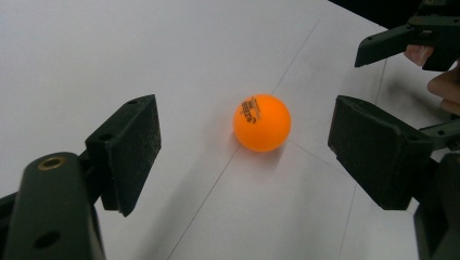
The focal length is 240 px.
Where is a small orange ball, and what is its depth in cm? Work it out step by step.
Location: (260, 116)
Endpoints: (233, 122), (290, 122)
Span in the image = 290 - 233 = 57 px
Physical span ≈ 3.7 cm
Distance = focal length × physical span / span in the image = 240 × 3.7 / 57 = 15.6 cm
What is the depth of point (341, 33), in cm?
29.1
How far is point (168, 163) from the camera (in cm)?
15.8
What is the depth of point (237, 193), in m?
0.157
